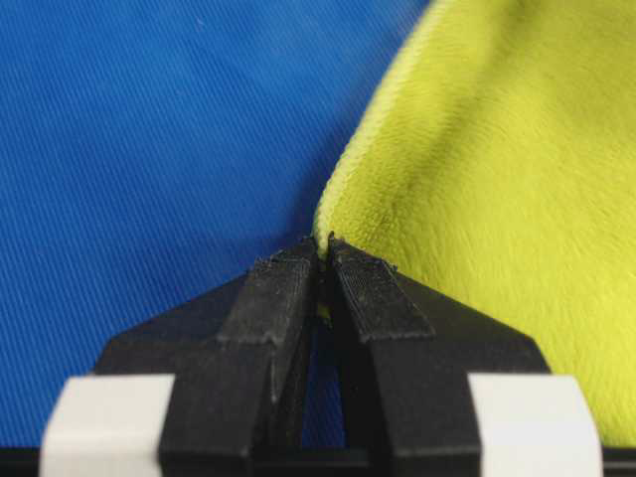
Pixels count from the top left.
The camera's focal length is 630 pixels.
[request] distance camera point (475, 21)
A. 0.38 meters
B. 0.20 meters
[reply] B
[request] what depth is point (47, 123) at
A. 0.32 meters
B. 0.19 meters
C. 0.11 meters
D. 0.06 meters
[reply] B
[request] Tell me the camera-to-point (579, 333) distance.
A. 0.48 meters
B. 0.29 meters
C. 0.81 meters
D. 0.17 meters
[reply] D
